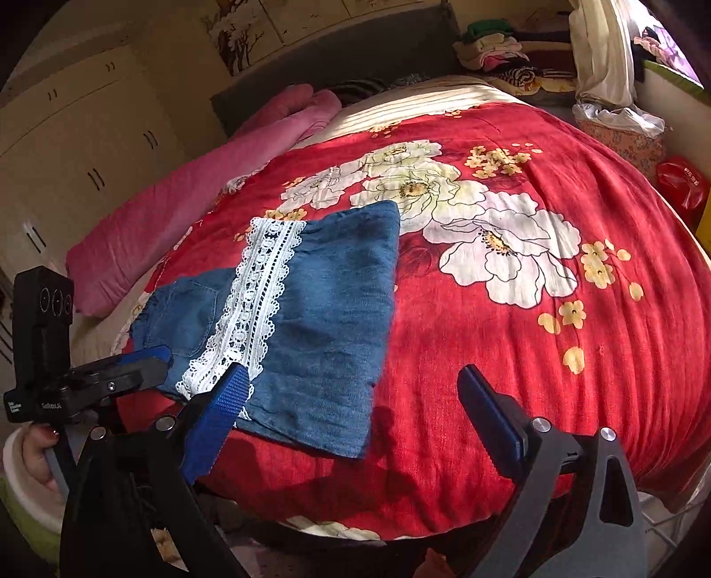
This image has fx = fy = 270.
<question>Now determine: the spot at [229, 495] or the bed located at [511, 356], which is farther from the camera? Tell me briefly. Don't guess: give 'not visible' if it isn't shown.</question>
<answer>The spot at [229, 495] is more distant.</answer>
